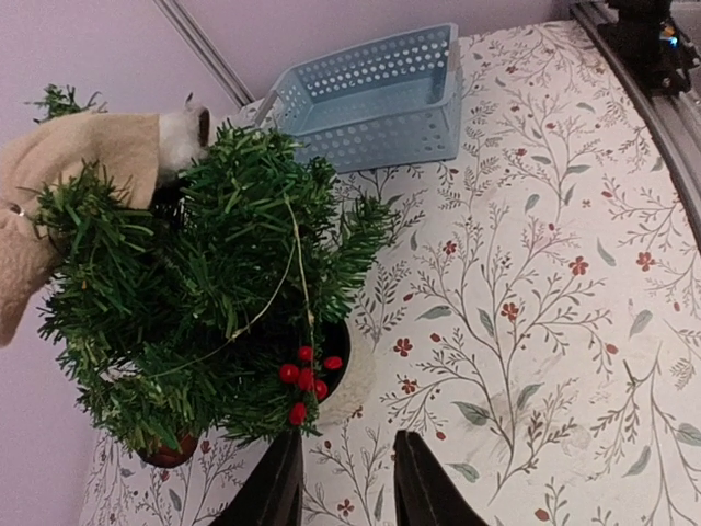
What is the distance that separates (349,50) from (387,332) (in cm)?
42.7

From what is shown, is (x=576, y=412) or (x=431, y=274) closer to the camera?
(x=576, y=412)

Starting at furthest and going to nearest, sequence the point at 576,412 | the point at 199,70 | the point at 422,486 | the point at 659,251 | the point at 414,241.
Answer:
the point at 199,70
the point at 414,241
the point at 659,251
the point at 576,412
the point at 422,486

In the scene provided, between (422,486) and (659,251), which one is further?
(659,251)

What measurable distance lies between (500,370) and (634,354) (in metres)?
0.110

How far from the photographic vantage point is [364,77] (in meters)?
0.545

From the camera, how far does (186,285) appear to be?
0.130 metres

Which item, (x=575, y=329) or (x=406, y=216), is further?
(x=406, y=216)

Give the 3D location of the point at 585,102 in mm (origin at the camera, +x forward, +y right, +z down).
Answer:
(363, 289, -189)

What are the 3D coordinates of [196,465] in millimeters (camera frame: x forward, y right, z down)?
(332, -159, 219)

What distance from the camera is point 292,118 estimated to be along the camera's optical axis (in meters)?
0.572

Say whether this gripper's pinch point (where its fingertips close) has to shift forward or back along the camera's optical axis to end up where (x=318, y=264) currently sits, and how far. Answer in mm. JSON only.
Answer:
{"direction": "forward", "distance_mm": 70}

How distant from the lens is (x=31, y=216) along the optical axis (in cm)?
10.0

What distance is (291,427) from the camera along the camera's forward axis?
0.144 m

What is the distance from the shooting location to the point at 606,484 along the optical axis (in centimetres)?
18.1

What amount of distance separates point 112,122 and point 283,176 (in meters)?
0.080

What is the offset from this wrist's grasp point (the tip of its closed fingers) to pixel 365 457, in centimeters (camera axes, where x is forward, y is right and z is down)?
(17.9, 1.4, 10.9)

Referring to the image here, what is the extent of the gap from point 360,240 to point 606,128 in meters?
0.322

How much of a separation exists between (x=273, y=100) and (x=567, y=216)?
44.1cm

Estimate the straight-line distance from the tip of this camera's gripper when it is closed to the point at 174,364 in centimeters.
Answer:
8.5

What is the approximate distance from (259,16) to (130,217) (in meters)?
0.707

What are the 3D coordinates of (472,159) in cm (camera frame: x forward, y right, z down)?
(39.3, 14.0, -11.0)

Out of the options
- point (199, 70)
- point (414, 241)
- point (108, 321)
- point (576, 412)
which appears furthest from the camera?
point (199, 70)

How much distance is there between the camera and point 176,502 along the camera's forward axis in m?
0.314

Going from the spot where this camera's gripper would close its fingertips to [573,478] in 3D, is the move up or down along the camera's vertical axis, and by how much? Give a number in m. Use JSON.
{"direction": "down", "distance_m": 0.101}

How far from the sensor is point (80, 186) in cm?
10.7

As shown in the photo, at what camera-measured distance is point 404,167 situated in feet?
1.419
